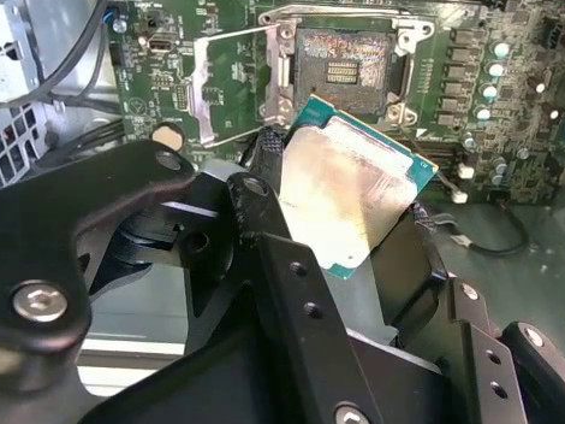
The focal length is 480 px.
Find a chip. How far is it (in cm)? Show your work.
Pixel: (344, 198)
Opposite edges: (283, 157), (392, 224)
Size in the image = sqrt((392 - 283)**2 + (224 - 157)**2) = 128 px
Physical size ~ 3.9 cm
Depth = focal length * physical size / size in the image = 480 * 3.9 / 128 = 14.6 cm
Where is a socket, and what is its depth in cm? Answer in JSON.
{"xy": [342, 65], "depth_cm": 29.0}
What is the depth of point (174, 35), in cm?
28.4
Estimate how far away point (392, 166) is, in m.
0.138
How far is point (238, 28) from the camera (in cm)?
28.1
